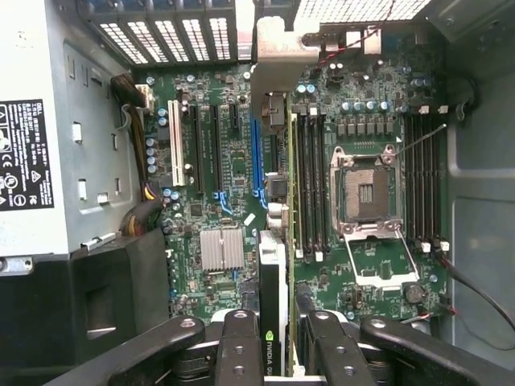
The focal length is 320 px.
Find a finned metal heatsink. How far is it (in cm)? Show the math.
Position in the image: (220, 244)
Edge pixels: (220, 229), (223, 270)
Size in the image = √((223 - 220)² + (270 - 229)²) = 41 px
Actual size ≈ 4.3 cm
Distance = focal length × actual size / size in the image = 320 × 4.3 / 41 = 33.6 cm
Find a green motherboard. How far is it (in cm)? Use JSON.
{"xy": [219, 200], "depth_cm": 33.3}
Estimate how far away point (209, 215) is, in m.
0.34
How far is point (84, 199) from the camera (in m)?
0.22
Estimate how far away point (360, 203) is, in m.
0.34
